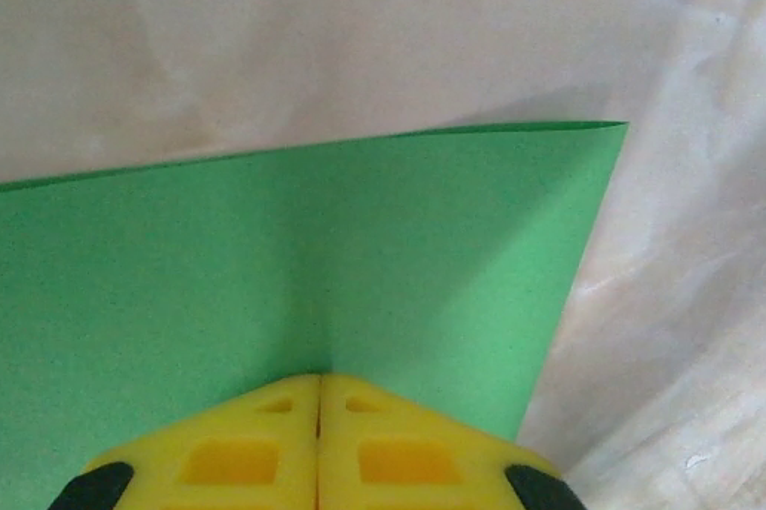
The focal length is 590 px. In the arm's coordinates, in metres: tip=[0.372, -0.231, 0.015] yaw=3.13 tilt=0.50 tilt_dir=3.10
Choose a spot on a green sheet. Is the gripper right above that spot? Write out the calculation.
Green sheet: pixel (67, 315)
Where the gripper would land: (317, 401)
Error right in the picture ≈ -0.032 m
Error up in the picture ≈ 0.030 m
Picture right, in the arm's axes = (cos(yaw), sin(yaw)) = (cos(3.13), sin(3.13)) = (-1.000, 0.012)
Picture up, in the arm's axes = (-sin(yaw), cos(yaw)) = (-0.012, -1.000)
Move = error right × picture right + error up × picture up = -0.032 × (-1.000, 0.012) + 0.030 × (-0.012, -1.000) = (0.032, -0.030) m
Goal = tip + move = (0.372, -0.231) + (0.032, -0.030) = (0.404, -0.261) m
Length of the move = √(0.032² + (-0.030)²) = 0.044 m
Lined up (within 0.02 m)? 0.044 ≥ 0.02, so no
